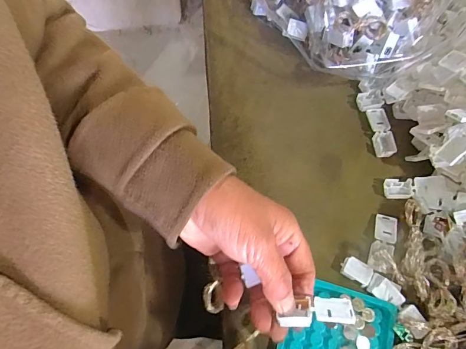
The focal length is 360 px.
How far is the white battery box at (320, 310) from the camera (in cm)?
25.9
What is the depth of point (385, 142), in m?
0.373
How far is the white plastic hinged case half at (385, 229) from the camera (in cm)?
34.5
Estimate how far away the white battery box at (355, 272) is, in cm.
32.6
